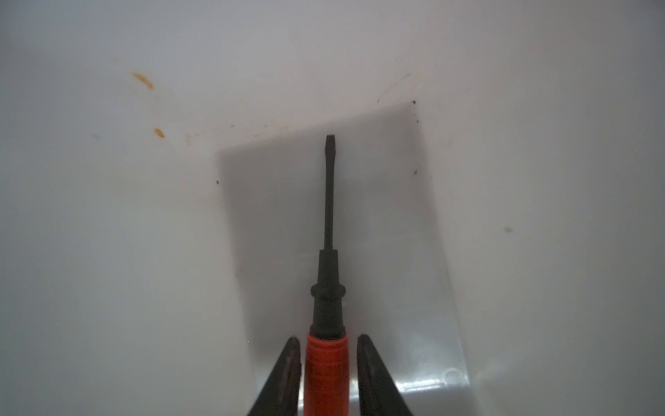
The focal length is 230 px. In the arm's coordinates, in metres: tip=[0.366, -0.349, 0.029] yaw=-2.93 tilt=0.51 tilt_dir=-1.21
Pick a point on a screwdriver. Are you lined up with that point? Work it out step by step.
Screwdriver: at (328, 288)
Where the gripper would land: (326, 352)
Gap right in the image ~ 0.001 m
Gap up in the image ~ 0.024 m
Image right, in the arm's axes = (cos(yaw), sin(yaw)) = (cos(-2.93), sin(-2.93)) = (-0.978, -0.210)
Image up, in the arm's axes = (-sin(yaw), cos(yaw)) = (0.210, -0.978)
Move = gap right * image right + gap up * image up = 0.001 * (-0.978, -0.210) + 0.024 * (0.210, -0.978) = (0.004, -0.024) m
New position = tip + move = (0.366, -0.349) + (0.004, -0.024) = (0.370, -0.373) m
Distance to move = sqrt(0.004**2 + (-0.024)**2) = 0.024 m
Lined up (within 0.02 m)? 0.024 >= 0.02, so no
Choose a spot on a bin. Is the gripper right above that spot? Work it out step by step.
Bin: at (143, 223)
Where the gripper would land: (326, 352)
Gap right in the image ~ -0.094 m
Gap up in the image ~ 0.050 m
Image right, in the arm's axes = (cos(yaw), sin(yaw)) = (cos(-2.93), sin(-2.93)) = (-0.978, -0.210)
Image up, in the arm's axes = (-sin(yaw), cos(yaw)) = (0.210, -0.978)
Move = gap right * image right + gap up * image up = -0.094 * (-0.978, -0.210) + 0.050 * (0.210, -0.978) = (0.102, -0.029) m
New position = tip + move = (0.366, -0.349) + (0.102, -0.029) = (0.468, -0.378) m
Distance to move = sqrt(0.102**2 + (-0.029)**2) = 0.106 m
Lined up (within 0.02 m)? 0.106 >= 0.02, so no
